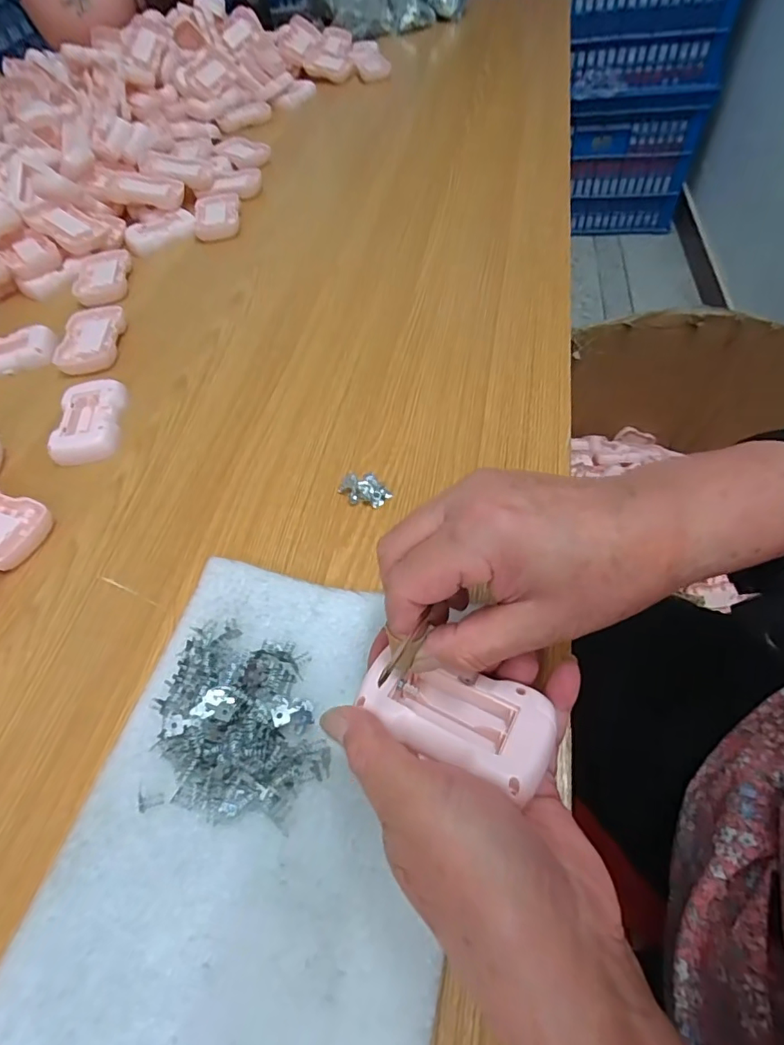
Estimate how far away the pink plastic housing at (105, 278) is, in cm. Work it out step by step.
Edge pixels: (71, 284), (128, 284)
Physical size ≈ 6.4 cm
Size in the image = 128 − 71 = 57 px
Focal length ≈ 520 px
Depth = focal length × physical size ÷ size in the image = 520 × 6.4 ÷ 57 = 58.4 cm
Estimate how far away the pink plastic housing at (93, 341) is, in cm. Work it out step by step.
Edge pixels: (53, 353), (118, 353)
Physical size ≈ 6.4 cm
Size in the image = 118 − 53 = 65 px
Depth = focal length × physical size ÷ size in the image = 520 × 6.4 ÷ 65 = 51.2 cm
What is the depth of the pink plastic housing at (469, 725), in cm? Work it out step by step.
Edge pixels: (369, 667), (553, 760)
Physical size ≈ 9.2 cm
Size in the image = √((553 − 369)² + (760 − 667)²) = 206 px
Depth = focal length × physical size ÷ size in the image = 520 × 9.2 ÷ 206 = 23.2 cm
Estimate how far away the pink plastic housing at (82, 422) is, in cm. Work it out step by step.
Edge pixels: (87, 380), (87, 463)
Physical size ≈ 7.1 cm
Size in the image = 463 − 380 = 83 px
Depth = focal length × physical size ÷ size in the image = 520 × 7.1 ÷ 83 = 44.5 cm
